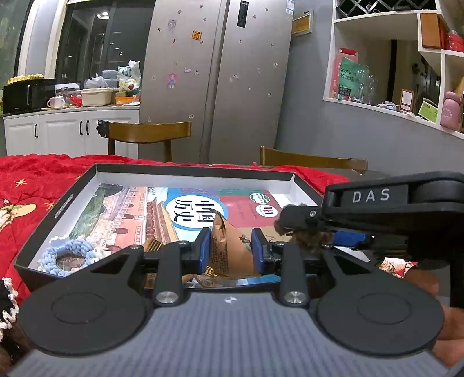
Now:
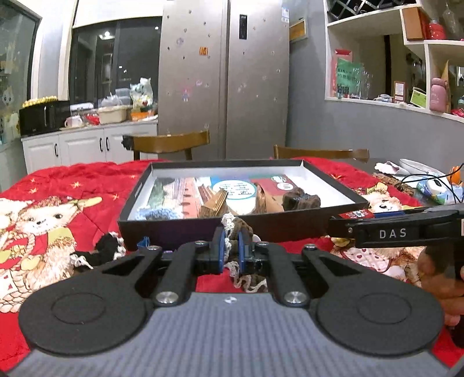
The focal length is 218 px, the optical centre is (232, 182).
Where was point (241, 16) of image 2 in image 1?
[242, 2]
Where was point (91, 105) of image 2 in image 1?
[77, 85]
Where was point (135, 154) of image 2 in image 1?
[110, 142]
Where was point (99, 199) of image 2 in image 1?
[33, 206]
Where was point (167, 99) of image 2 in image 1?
[152, 85]
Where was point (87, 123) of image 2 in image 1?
[70, 104]
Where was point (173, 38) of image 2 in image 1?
[165, 19]
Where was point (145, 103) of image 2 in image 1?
[131, 87]
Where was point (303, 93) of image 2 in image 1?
[299, 91]
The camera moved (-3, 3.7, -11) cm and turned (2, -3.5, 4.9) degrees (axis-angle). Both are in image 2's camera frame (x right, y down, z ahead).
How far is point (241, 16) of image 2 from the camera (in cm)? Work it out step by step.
Match in image 1: (242, 2)
Lens distortion: too large to triangulate
Depth by eye ≈ 118.0 cm
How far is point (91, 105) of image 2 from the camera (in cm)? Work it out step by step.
Match in image 1: (77, 85)
Lens distortion: too large to triangulate
Depth by eye ≈ 169.2 cm
